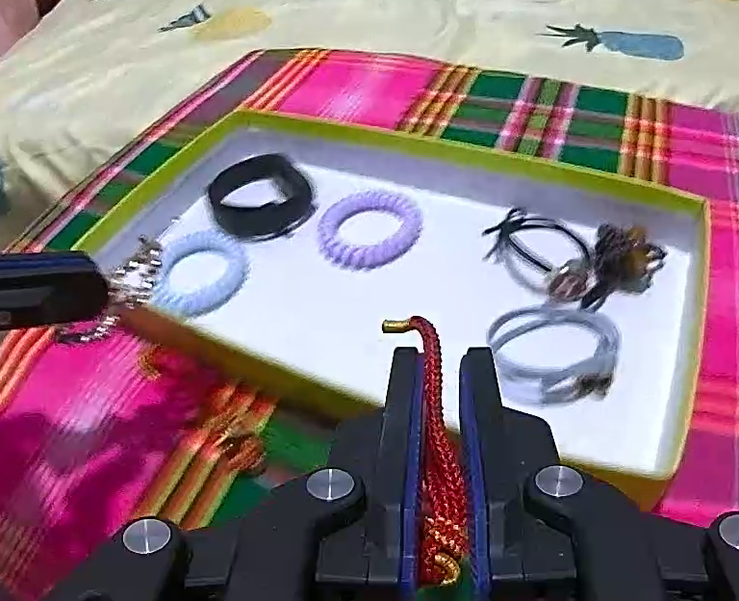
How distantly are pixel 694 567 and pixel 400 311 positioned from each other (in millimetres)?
205

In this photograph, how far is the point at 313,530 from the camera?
2.99 inches

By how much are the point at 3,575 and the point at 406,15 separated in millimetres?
719

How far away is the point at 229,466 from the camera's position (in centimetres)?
22.2

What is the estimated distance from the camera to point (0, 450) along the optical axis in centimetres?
23.3

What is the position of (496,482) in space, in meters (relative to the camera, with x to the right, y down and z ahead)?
(0.018, 0.027, 0.084)

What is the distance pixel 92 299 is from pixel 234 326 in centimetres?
9.2

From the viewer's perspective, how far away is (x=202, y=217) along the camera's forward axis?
332mm

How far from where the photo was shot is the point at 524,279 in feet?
0.88

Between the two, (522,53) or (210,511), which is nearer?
(210,511)

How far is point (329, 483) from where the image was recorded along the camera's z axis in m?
0.08

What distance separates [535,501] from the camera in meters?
0.08

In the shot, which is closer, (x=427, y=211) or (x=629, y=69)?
(x=427, y=211)

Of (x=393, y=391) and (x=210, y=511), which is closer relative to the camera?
(x=393, y=391)

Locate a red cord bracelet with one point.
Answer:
(441, 439)

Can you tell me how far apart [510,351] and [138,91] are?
55.1 cm

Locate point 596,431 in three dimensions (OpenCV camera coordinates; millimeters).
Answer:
(85, 53, 213)

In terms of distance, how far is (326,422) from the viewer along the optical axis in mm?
233

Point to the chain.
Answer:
[133, 285]
